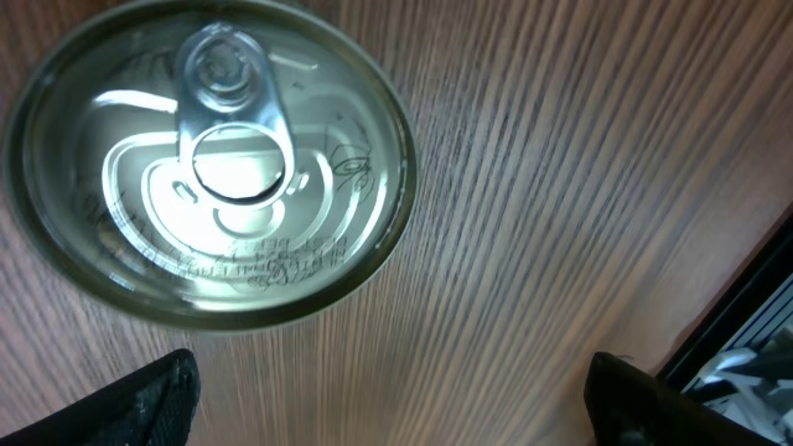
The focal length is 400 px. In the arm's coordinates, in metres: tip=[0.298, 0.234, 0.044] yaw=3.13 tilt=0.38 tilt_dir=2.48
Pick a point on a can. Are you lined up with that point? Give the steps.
Can: pixel (211, 94)
Where the gripper would land: (344, 230)
Error right in the image: about -0.030 m
Error up in the image: about 0.052 m
Image right, in the arm's axes = (cos(yaw), sin(yaw)) = (cos(3.13), sin(3.13)) = (-1.000, 0.012)
Image up, in the arm's axes = (-sin(yaw), cos(yaw)) = (-0.012, -1.000)
Move = error right * image right + error up * image up = -0.030 * (-1.000, 0.012) + 0.052 * (-0.012, -1.000) = (0.029, -0.052) m
Target = tip + move = (0.298, 0.234) + (0.029, -0.052) = (0.327, 0.182) m
Length of the move = sqrt(0.029^2 + (-0.052)^2) = 0.060 m
Lined up (within 0.02 m)? 0.060 >= 0.02, so no
